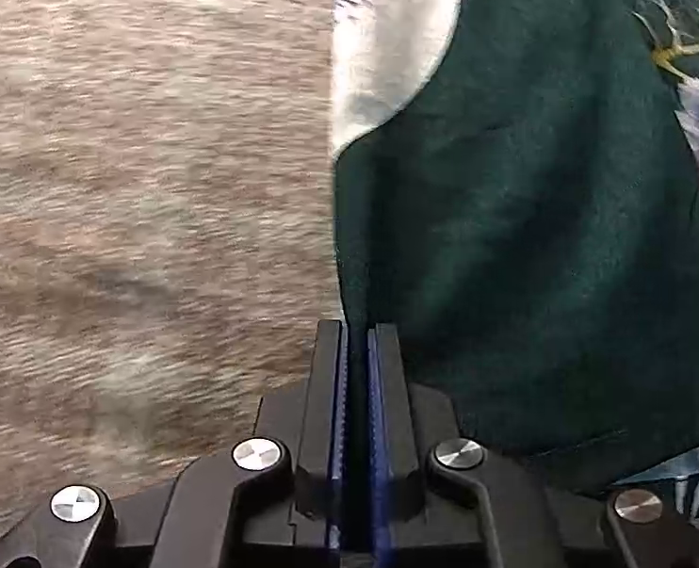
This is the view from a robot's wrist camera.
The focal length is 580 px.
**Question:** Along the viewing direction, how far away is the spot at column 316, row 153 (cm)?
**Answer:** It's about 15.6cm away.

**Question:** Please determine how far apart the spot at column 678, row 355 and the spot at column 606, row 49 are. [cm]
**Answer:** I get 12.8cm.

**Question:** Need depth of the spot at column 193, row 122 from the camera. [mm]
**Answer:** 150mm or so.

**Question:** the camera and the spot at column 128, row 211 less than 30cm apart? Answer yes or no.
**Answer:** Yes

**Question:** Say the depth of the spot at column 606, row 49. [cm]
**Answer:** About 20.7cm from the camera.

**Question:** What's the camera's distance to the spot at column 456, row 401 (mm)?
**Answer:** Roughly 140mm from the viewpoint.

